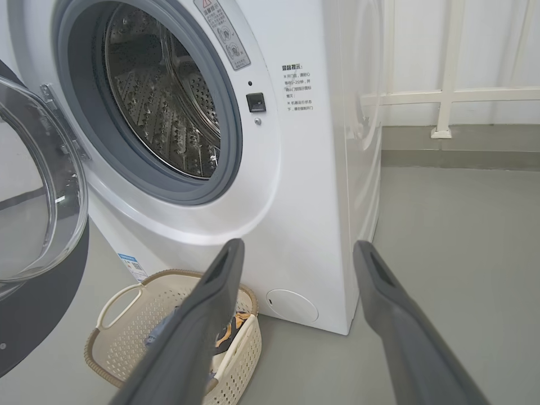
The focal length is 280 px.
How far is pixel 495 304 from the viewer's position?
511 millimetres

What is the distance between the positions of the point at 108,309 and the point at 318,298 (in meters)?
0.387

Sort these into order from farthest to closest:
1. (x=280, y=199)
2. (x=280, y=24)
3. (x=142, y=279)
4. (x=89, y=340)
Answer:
(x=142, y=279) > (x=89, y=340) > (x=280, y=199) > (x=280, y=24)

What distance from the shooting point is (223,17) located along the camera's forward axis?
0.947 feet

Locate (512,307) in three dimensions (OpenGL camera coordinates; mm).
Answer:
(470, -205, -495)

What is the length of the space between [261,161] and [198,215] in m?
0.191

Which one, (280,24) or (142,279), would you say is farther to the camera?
(142,279)

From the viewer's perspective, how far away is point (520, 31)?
0.772 m

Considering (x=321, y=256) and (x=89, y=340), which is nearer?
(x=321, y=256)

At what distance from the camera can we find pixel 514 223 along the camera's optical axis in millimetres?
675

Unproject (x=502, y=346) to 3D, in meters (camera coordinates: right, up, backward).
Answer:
(0.406, -0.253, -0.446)

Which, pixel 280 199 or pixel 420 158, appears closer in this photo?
pixel 280 199

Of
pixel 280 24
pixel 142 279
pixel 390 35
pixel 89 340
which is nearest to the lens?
pixel 280 24

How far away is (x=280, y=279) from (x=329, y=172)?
0.240 metres

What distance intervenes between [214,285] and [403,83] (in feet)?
3.731

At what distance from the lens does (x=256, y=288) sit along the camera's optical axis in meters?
0.530

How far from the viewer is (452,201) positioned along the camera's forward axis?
0.799 m

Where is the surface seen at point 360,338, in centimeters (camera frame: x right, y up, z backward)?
(17.3, -26.2, -51.9)

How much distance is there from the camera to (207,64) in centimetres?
32.6

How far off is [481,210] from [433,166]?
28.0 centimetres

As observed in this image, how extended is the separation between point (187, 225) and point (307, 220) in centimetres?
25.9

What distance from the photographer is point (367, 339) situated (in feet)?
1.685

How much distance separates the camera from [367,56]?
0.407 metres
